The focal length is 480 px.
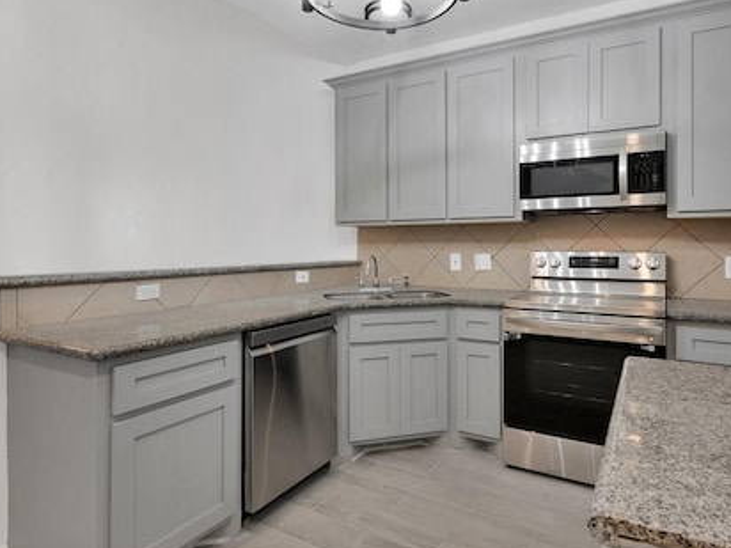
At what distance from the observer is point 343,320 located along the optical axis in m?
2.67

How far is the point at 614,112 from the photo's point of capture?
2451 millimetres

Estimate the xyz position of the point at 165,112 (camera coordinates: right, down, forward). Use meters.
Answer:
(-1.78, -1.46, 4.36)

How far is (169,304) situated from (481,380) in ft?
5.55

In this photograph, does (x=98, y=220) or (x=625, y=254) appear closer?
(x=625, y=254)

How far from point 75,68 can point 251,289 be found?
4.05m

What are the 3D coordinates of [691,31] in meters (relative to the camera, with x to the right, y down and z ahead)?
(1.64, -1.22, 2.22)

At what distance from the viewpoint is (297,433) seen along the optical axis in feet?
7.72

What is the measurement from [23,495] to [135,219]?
10.5 ft

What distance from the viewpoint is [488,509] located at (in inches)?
87.6

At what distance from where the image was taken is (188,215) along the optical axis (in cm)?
426

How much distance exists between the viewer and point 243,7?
2.81 m

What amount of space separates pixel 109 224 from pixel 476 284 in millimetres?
3675

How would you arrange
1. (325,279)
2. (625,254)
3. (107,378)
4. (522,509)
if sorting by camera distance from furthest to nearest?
1. (325,279)
2. (625,254)
3. (522,509)
4. (107,378)

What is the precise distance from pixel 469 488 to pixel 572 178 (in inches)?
67.3

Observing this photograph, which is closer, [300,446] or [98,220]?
[300,446]

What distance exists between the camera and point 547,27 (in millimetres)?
2787

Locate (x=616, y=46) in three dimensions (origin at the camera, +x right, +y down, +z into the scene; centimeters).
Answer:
(135, -122, 241)

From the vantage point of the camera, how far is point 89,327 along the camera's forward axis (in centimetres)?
192

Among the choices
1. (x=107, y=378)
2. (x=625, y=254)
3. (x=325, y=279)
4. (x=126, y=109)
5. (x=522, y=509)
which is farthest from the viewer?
(x=126, y=109)

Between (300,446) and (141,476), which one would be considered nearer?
(141,476)

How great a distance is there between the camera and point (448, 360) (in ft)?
9.21

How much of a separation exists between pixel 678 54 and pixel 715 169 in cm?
62
